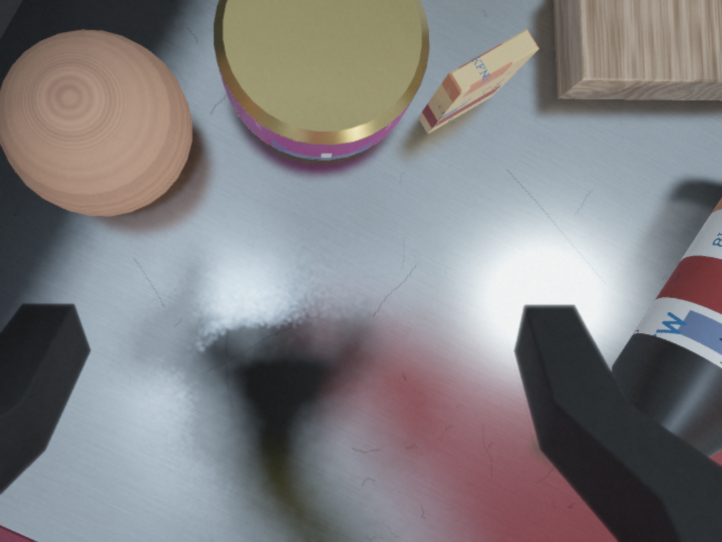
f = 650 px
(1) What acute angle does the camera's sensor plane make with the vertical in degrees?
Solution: 83
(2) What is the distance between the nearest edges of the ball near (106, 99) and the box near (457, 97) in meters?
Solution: 0.095
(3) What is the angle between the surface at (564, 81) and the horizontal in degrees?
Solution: 90
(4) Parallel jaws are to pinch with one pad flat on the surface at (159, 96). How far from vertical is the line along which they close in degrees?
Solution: 50
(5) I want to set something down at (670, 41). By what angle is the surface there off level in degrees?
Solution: 0
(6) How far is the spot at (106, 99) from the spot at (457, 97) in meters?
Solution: 0.122
